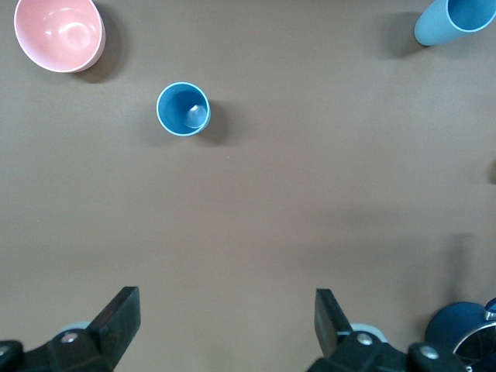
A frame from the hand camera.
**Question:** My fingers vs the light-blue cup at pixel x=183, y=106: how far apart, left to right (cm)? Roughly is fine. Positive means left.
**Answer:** +10

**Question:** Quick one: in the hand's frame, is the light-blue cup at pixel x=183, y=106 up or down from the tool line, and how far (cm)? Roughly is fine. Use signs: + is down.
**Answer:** -16

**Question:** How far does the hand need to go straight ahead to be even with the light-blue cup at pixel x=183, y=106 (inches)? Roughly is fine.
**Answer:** 15

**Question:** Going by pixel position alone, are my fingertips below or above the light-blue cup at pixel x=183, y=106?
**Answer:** below

